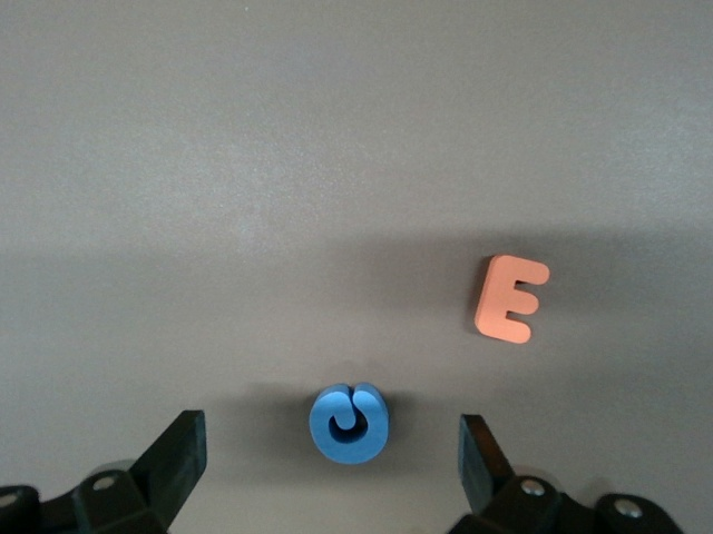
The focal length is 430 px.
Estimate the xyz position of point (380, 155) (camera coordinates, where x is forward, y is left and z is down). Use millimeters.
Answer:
(167, -8, -45)

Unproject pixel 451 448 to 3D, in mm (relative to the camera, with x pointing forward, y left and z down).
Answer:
(178, -38, 73)

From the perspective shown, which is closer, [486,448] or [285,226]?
[486,448]

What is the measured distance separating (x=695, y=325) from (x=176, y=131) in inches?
8.52

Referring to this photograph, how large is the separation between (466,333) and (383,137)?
0.273ft

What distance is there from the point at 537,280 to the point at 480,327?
0.089ft

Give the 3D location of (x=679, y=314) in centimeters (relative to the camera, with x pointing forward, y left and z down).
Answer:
(16.4, -12.2, 1.6)

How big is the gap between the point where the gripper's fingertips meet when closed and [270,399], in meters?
0.034

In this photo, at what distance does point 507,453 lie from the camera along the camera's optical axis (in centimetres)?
17.6

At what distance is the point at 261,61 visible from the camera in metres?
0.167

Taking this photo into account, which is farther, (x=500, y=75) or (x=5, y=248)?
(x=5, y=248)

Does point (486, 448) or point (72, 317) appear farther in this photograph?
point (72, 317)

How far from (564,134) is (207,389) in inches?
6.92

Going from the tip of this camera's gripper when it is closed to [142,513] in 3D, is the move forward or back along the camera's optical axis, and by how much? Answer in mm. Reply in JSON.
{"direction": "back", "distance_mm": 71}

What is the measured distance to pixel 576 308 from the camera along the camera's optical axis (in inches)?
6.57

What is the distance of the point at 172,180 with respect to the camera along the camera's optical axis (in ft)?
0.574

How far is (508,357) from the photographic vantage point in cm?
17.1

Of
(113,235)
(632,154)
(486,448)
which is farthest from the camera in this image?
(113,235)

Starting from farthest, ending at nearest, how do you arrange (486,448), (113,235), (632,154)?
(113,235) → (632,154) → (486,448)

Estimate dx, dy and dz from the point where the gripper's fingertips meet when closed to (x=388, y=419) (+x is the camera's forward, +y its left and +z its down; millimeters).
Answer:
(7, -22, -3)

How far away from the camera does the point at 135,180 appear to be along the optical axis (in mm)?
176

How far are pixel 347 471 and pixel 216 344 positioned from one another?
77 millimetres

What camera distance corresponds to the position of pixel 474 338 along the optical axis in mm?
172

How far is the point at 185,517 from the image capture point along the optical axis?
0.192m

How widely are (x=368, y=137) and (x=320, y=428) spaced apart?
11.7cm

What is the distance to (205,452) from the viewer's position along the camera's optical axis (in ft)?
0.498

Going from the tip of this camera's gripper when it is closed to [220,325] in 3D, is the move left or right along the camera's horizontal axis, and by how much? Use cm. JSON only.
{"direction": "left", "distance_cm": 4.8}
